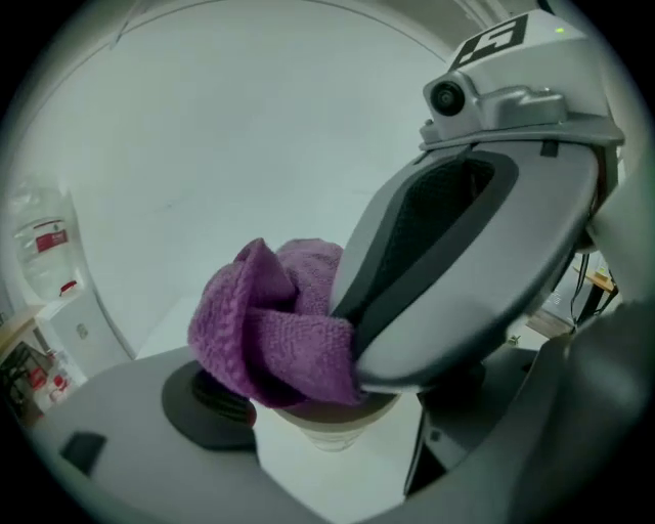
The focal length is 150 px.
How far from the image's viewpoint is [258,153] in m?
0.404

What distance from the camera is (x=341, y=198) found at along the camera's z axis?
0.532m

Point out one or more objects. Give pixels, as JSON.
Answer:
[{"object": "drink container", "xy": [330, 429]}, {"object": "cloth", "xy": [274, 331]}]

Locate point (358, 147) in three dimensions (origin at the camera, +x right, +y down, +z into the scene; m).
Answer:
(0.108, -0.416, 0.495)

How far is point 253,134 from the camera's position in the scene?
378 millimetres

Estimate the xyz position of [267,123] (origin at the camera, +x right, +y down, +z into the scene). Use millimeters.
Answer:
(-198, -439, 379)

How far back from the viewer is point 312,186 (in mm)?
491

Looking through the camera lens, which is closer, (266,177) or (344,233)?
(266,177)

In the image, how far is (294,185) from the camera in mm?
472

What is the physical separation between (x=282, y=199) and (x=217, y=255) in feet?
0.953

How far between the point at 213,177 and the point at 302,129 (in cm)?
32.6

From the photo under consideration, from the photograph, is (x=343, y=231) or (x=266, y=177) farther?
(x=343, y=231)

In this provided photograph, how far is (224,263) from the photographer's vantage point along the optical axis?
467 millimetres

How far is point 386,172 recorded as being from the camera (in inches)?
21.87

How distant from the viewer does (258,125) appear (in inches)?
14.66

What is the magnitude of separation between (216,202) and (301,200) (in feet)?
0.907
